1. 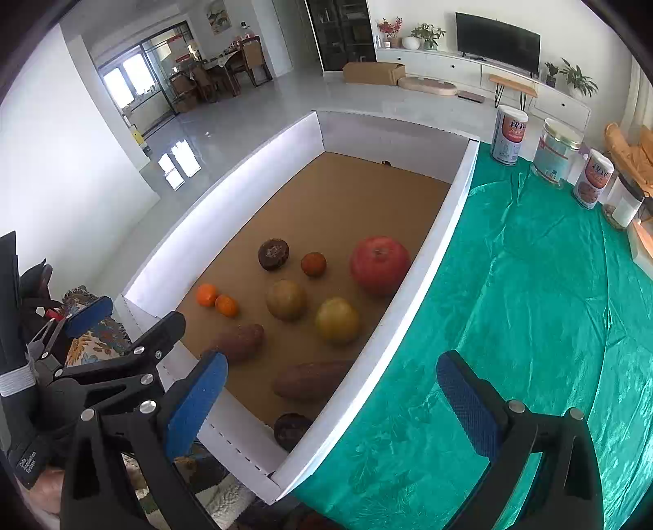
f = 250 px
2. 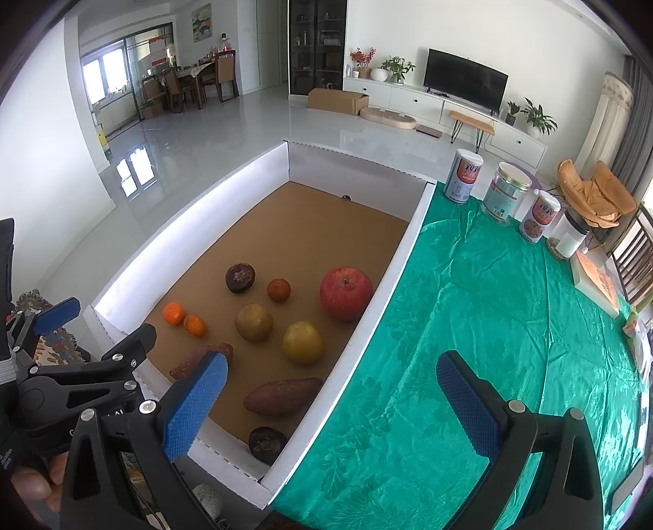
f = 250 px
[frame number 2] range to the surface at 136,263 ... 10.4in
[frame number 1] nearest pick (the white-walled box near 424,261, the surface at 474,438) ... The surface at 474,438
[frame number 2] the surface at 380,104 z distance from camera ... 90.2in
